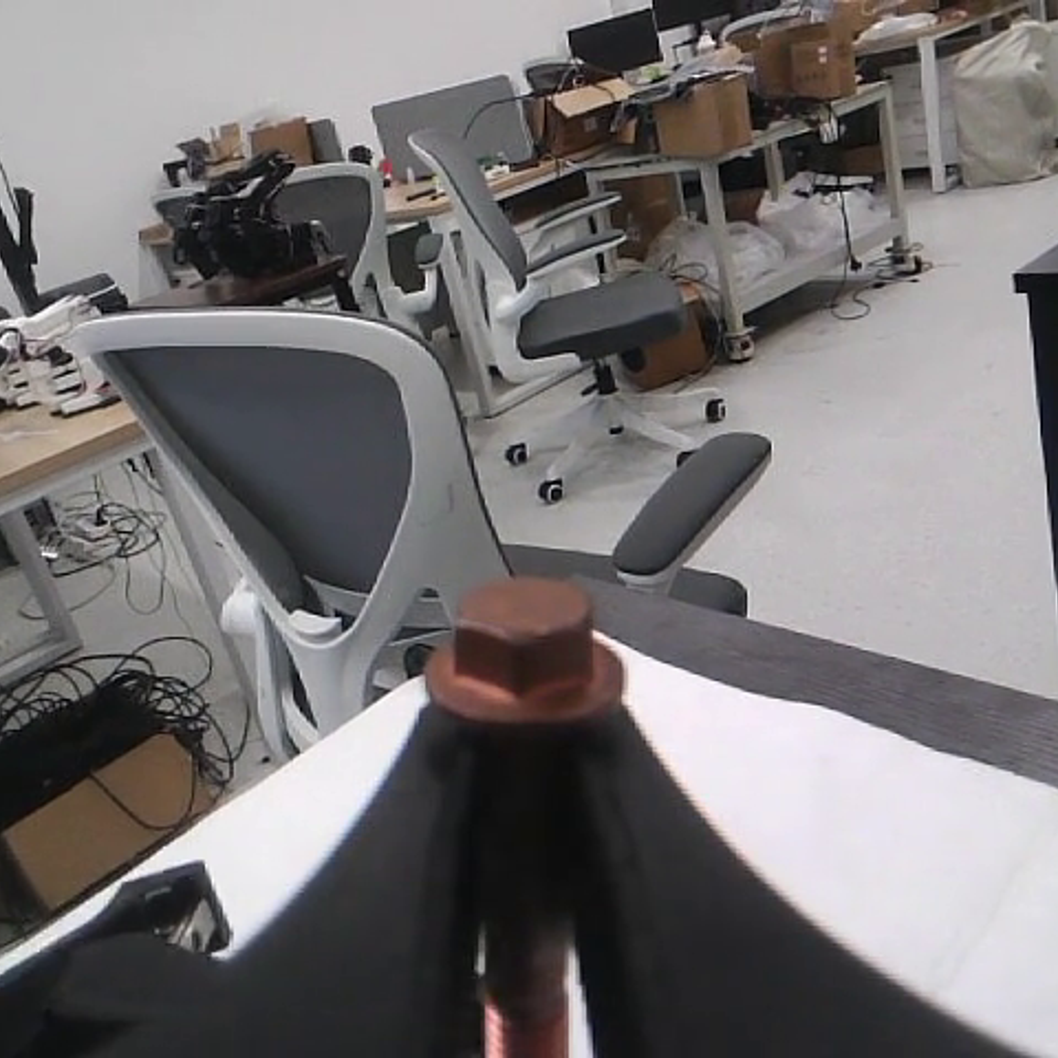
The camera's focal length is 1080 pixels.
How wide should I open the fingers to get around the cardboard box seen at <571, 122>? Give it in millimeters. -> 177 millimeters
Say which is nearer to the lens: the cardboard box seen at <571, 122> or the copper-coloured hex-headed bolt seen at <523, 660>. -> The copper-coloured hex-headed bolt
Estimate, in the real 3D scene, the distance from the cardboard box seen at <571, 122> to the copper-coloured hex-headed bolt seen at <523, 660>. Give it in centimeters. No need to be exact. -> 357 centimeters
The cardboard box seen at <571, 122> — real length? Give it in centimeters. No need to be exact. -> 28 centimeters
